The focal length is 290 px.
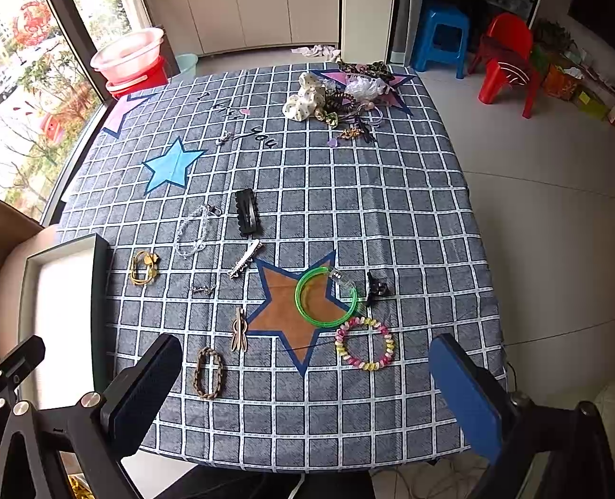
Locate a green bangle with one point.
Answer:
(325, 297)

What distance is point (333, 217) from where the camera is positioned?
1.352ft

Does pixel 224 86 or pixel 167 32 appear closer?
pixel 224 86

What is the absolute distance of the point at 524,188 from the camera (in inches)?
43.07

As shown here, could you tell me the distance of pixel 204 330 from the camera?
1.150 feet

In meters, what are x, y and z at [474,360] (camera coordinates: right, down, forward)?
(0.218, 0.143, 0.316)

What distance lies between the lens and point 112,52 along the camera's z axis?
3.396 ft

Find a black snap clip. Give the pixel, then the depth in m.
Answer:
(247, 211), 0.416 m

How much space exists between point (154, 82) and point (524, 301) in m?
1.910

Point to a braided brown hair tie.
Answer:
(208, 372)

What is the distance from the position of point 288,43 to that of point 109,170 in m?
1.544

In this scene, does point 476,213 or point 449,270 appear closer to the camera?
point 449,270

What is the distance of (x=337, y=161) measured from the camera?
0.453 meters

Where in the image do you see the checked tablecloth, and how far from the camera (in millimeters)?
(359,224), 406 millimeters

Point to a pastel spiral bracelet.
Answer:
[364,343]

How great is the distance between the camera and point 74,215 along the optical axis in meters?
0.440

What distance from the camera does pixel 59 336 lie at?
338 mm

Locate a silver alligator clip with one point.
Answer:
[245, 258]

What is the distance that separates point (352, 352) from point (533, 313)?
3.224 ft

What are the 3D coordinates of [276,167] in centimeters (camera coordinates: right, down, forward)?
(-4.9, -13.0, 45.1)

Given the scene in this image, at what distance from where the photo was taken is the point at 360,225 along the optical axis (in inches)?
15.95

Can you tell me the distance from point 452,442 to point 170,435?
0.358m
